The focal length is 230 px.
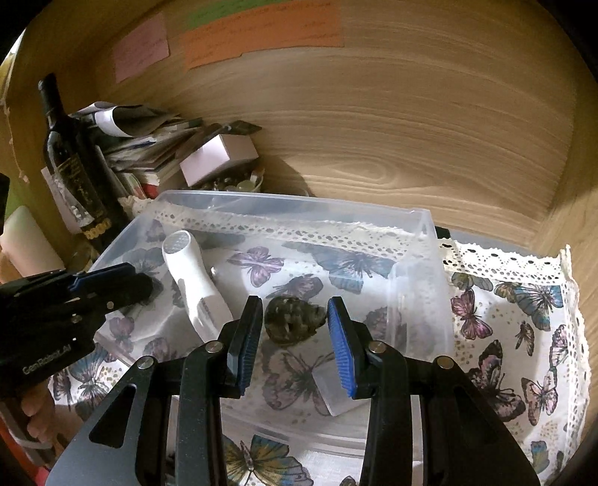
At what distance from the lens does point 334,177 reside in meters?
0.28

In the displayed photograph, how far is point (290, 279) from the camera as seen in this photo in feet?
0.69

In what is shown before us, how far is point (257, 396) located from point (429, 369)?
0.12 meters

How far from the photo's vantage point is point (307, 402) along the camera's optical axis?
13.3cm

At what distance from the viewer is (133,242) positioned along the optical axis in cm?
18.1

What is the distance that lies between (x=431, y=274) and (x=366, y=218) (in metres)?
0.07

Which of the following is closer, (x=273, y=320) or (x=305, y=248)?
(x=273, y=320)

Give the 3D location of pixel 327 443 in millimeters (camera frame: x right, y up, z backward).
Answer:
(23, -127, -109)

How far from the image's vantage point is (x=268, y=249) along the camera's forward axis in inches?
9.49

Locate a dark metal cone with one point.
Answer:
(295,318)

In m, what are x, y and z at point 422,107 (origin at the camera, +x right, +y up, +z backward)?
(0.137, 0.148, -0.182)

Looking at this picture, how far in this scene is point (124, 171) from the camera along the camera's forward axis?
0.23 metres

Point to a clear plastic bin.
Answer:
[429, 269]

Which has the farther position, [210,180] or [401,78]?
[210,180]

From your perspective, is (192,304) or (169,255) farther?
(169,255)

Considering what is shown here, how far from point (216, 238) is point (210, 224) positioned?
0.02 m

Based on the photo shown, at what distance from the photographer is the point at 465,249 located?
0.645 ft

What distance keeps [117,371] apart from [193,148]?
0.24 m

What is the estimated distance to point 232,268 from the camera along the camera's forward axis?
22.6cm
